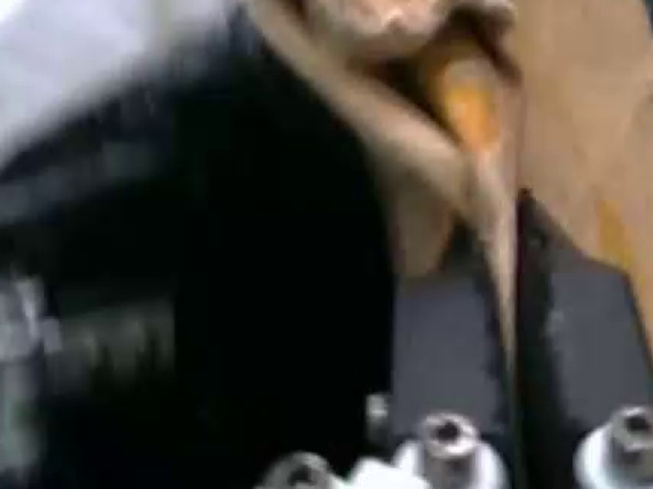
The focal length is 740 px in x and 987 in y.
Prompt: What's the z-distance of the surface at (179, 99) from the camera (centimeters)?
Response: approx. 17.1cm

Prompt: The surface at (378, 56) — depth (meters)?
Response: approx. 0.128m

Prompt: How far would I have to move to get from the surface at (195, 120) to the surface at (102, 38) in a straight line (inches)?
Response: approx. 14.1in

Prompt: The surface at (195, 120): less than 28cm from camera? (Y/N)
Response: Y

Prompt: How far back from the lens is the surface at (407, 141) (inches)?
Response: approx. 4.9in

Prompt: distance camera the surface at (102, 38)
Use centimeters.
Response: approx. 50.2cm

